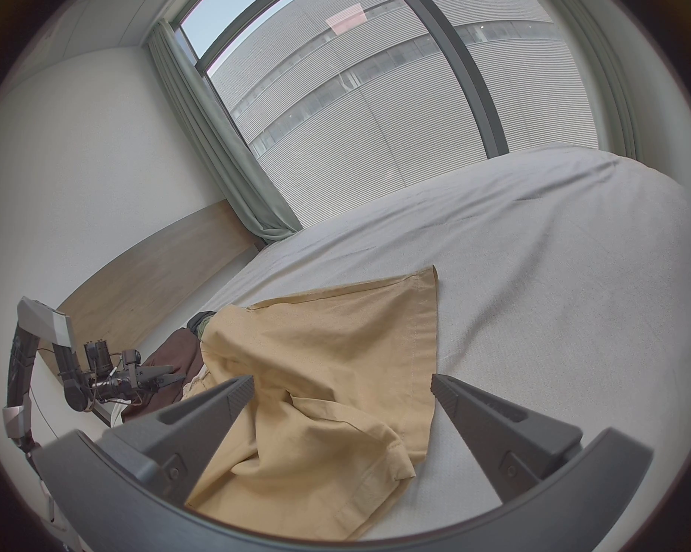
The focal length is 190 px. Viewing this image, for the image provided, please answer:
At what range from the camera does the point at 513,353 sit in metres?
0.12

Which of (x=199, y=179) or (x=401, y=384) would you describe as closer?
(x=401, y=384)

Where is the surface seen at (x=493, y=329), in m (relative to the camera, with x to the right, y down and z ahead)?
(0.136, 0.048, 0.148)

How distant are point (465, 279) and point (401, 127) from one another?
3.518 feet

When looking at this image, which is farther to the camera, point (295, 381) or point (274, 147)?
point (274, 147)

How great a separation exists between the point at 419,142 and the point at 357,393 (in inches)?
47.24

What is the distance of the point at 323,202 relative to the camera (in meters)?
1.24

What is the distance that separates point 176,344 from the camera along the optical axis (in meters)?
0.43

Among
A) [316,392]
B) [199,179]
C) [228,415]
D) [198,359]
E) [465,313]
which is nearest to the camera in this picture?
[228,415]

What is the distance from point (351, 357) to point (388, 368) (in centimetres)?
4.2

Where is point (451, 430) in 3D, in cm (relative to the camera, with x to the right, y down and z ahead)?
(7.6, 10.9, 10.3)

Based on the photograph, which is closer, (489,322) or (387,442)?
(387,442)

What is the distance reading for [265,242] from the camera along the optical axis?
140.5 cm

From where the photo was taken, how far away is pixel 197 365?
14.39 inches

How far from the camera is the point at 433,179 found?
0.80m

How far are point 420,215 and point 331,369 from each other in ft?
1.45

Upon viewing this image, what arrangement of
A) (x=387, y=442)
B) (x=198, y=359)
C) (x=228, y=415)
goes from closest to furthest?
(x=228, y=415) → (x=387, y=442) → (x=198, y=359)

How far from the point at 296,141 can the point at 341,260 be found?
1044mm

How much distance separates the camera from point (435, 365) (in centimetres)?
15.2

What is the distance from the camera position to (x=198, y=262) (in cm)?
94.3

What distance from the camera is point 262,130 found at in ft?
3.42

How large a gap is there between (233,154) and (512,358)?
149.9 centimetres

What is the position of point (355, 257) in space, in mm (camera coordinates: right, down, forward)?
(22, -43, 439)
